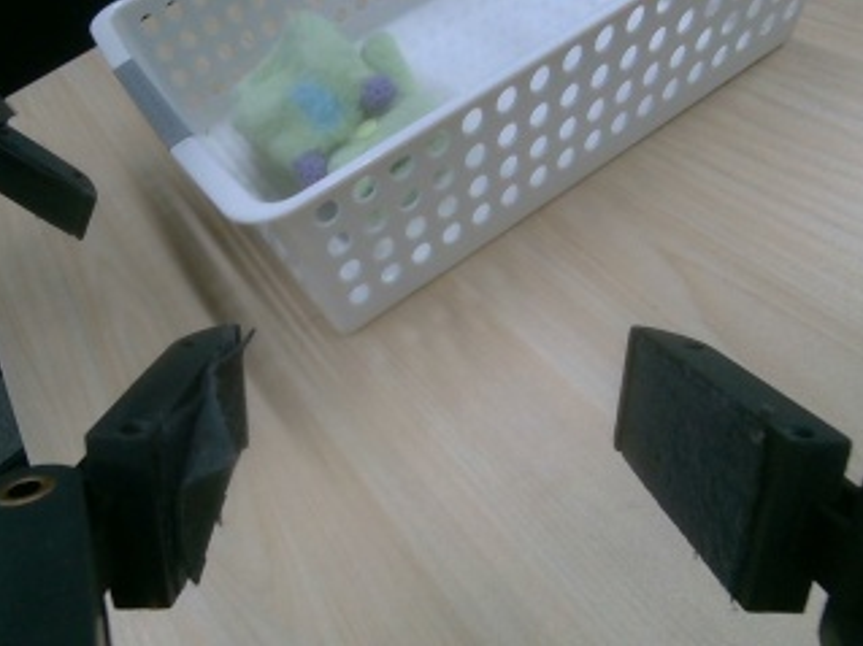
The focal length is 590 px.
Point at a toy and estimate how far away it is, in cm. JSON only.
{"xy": [328, 98], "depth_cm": 26.1}
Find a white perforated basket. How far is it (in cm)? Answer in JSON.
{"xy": [555, 74], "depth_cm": 20.5}
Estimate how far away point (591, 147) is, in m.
0.25
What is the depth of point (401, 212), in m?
0.21
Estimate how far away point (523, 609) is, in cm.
17.7
